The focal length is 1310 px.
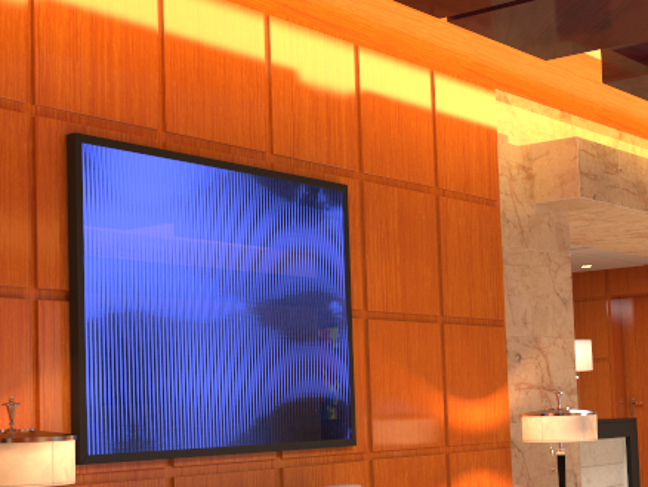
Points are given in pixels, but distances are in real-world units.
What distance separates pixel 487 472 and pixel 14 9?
4339mm

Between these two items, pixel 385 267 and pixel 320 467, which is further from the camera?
pixel 385 267

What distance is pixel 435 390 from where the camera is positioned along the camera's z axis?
26.1 ft

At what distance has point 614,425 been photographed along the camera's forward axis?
13.3 metres

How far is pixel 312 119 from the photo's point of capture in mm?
7261

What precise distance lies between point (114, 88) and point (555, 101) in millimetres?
4457

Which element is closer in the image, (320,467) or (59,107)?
(59,107)

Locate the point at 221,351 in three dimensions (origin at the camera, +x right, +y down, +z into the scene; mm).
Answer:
(-503, 529, 6392)

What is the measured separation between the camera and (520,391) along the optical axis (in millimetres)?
8853

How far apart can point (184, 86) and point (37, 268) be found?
52.5 inches

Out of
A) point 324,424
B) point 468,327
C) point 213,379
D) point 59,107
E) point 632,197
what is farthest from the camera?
point 632,197

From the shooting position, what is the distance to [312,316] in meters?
6.99

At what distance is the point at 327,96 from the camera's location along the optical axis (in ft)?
24.2

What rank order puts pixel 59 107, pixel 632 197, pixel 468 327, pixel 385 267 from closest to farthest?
pixel 59 107 < pixel 385 267 < pixel 468 327 < pixel 632 197

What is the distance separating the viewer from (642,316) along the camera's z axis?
17.0m

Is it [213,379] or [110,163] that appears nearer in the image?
[110,163]

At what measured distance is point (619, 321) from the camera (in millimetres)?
17118

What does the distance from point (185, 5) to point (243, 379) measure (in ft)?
6.15

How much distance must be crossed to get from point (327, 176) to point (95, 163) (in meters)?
1.78

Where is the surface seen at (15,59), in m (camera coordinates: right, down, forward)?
(-1.32, -0.78, 5.64)

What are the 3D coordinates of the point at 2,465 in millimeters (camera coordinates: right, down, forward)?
(-1100, 759, 4452)

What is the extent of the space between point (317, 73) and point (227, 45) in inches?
29.3

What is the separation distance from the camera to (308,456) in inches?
274
